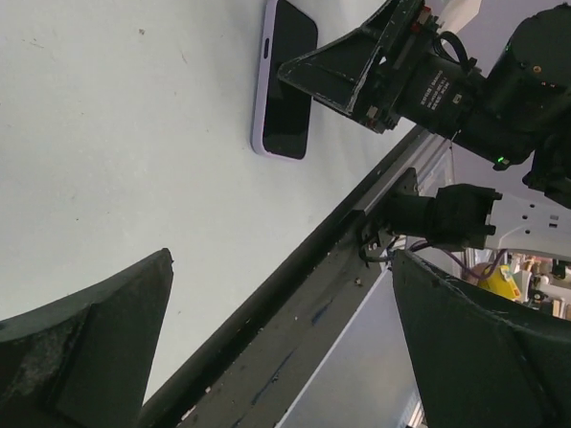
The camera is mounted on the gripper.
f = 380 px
Input: Does the camera see the surface at (432, 199) at a greater distance than the surface at (237, 88)? (yes/no)
Output: yes
Input: Say whether the surface at (39, 113) sits closer to the lens than the surface at (262, 364) does. (yes/no)
Output: yes
Input: which is nearer, the surface at (166, 161) or the surface at (61, 229)
Output: surface at (61, 229)
Input: What's the camera depth reading for the surface at (129, 24) (cm)? Just the number.
Output: 25.5
Input: Not the pixel distance, the real one: how far is the surface at (39, 113) from the surface at (432, 199) (cm)? Just the number.
Output: 48.3
